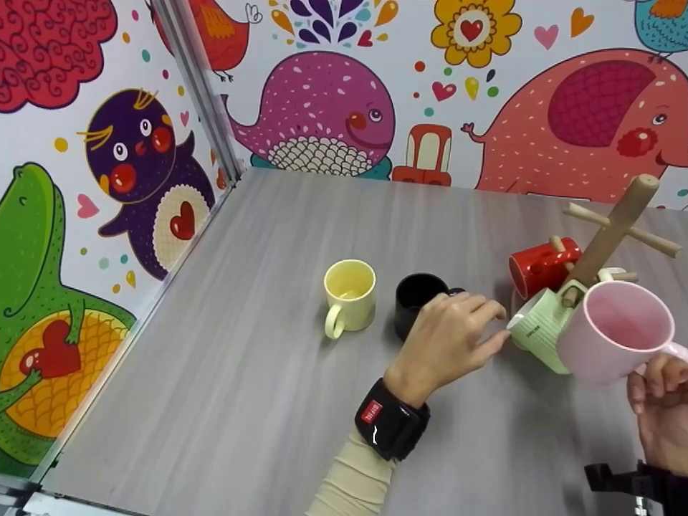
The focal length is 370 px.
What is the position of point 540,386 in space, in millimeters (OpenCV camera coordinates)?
(297, 194, 545)

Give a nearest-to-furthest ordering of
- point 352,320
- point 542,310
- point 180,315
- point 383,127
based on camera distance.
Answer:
point 542,310 → point 352,320 → point 180,315 → point 383,127

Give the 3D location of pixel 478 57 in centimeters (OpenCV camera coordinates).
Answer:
(23.6, -35.0, 63.2)

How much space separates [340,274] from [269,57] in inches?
17.96

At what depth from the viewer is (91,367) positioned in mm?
661

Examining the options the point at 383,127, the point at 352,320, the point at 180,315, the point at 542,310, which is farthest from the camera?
the point at 383,127

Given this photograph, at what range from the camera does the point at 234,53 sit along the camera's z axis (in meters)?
0.742

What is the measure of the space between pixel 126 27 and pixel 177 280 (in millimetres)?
433

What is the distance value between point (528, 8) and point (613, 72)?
0.184 metres

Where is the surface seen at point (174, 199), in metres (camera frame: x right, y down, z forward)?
(-0.347, -0.121, 0.795)

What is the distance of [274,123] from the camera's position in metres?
0.841

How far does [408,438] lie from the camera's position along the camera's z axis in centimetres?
35.9

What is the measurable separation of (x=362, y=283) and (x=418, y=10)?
0.459 metres

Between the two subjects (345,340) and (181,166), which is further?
(181,166)

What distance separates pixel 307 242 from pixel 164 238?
0.948 feet

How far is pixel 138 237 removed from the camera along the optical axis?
71.5 cm

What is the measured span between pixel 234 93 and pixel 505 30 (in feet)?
1.783

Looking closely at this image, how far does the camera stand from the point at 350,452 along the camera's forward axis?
14.86 inches

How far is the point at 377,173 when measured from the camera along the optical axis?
0.873 metres

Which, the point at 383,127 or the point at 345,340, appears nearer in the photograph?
the point at 345,340

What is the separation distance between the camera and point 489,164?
30.72 inches

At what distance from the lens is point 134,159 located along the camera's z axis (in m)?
0.685

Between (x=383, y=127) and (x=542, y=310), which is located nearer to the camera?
(x=542, y=310)
